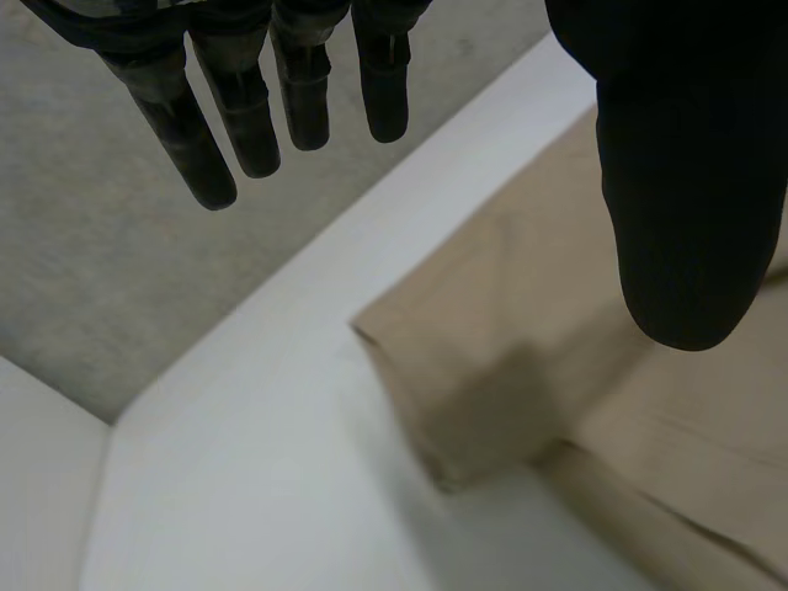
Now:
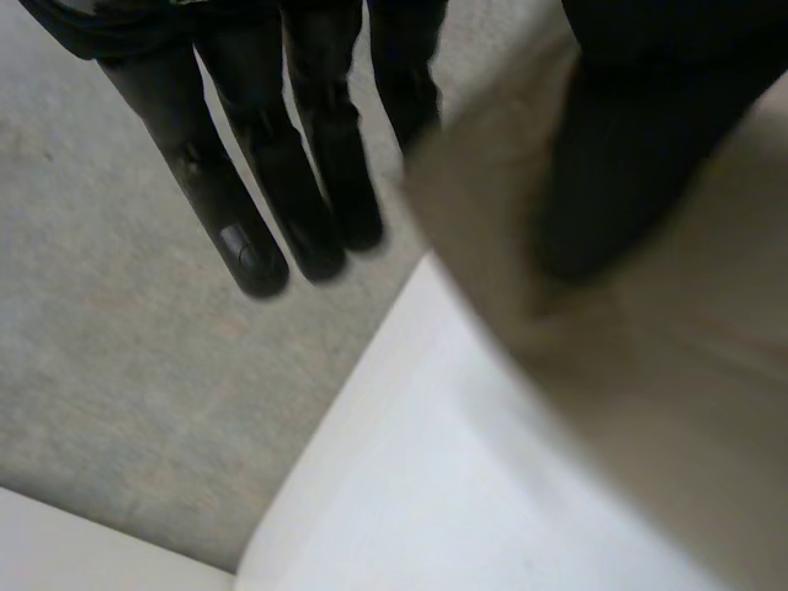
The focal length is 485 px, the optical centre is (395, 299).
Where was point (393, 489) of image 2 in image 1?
[277, 363]
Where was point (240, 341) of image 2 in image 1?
[171, 246]
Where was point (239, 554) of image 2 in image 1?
[118, 411]
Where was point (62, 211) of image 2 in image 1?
[52, 96]
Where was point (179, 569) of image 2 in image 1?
[68, 409]
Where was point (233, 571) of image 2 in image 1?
[110, 423]
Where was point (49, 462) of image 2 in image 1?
out of view
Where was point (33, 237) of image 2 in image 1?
[19, 108]
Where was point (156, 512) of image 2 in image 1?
[56, 363]
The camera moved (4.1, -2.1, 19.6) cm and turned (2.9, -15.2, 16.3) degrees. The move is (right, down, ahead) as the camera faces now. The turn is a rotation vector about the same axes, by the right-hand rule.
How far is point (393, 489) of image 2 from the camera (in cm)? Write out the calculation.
In image 1: (277, 363)
Lens distortion: small
Corrected for the turn = (277, 363) rotated by (-2.9, 15.2, -16.3) degrees = (431, 398)
Shift in y = 398 - 489 = -91 px
Pixels from centre = 398 - 299 = 99 px
Depth = (focal length * move down - pixels from centre * move ahead) / shift = (485 * (-2.1) - 99 * 19.6) / (-91) = (-1018.5 - 1940.4) / (-91) = -2958.9 / (-91) = 32.5 cm
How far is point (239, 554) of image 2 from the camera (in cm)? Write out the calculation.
In image 1: (118, 411)
Lens distortion: small
Corrected for the turn = (118, 411) rotated by (-2.9, 15.2, -16.3) degrees = (306, 475)
Shift in y = 475 - 554 = -79 px
Pixels from centre = 475 - 299 = 176 px
Depth = (focal length * move down - pixels from centre * move ahead) / shift = (485 * (-2.1) - 176 * 19.6) / (-79) = (-1018.5 - 3449.6) / (-79) = -4468.1 / (-79) = 56.6 cm
